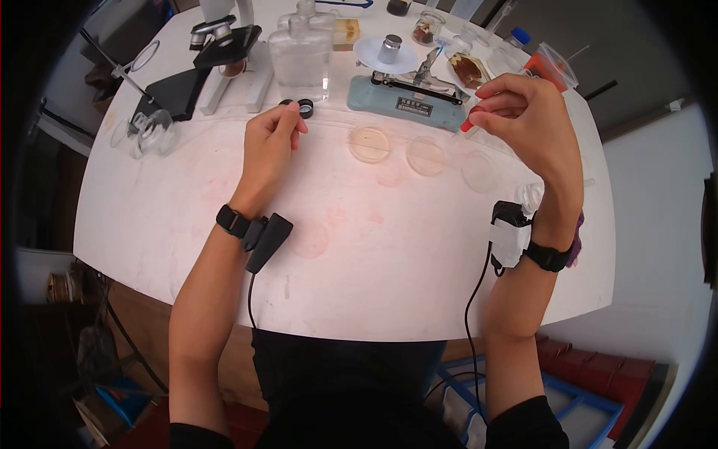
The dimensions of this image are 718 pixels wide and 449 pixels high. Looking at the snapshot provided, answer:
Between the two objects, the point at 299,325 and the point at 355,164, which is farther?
the point at 355,164

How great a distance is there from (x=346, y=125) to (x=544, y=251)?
0.30 meters

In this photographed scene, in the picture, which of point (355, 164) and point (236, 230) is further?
point (355, 164)

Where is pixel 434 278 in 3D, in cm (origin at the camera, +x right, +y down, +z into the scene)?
(9.3, 6.8, 31.2)

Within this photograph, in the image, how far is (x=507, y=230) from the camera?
0.20 m

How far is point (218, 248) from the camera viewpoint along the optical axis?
0.21 m

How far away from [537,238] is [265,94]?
0.41 m

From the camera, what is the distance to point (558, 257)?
0.553 feet

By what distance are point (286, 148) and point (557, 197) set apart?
0.27m

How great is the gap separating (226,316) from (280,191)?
0.568 ft

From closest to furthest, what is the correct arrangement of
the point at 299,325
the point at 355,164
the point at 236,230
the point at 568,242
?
the point at 568,242 < the point at 236,230 < the point at 299,325 < the point at 355,164

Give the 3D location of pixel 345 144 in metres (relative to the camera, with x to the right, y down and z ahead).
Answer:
(-0.033, -0.120, 0.303)

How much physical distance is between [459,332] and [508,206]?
0.21 m

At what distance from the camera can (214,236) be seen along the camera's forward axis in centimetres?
21.2

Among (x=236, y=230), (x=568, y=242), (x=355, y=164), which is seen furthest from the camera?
(x=355, y=164)

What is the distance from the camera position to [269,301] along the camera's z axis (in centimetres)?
26.7

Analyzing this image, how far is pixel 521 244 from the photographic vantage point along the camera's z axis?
0.605 ft

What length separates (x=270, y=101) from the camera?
0.29 meters

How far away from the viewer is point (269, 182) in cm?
22.5

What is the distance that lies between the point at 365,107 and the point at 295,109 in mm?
118

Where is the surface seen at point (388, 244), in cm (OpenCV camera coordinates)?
(2.6, 1.9, 30.1)

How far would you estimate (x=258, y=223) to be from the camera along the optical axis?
219 millimetres
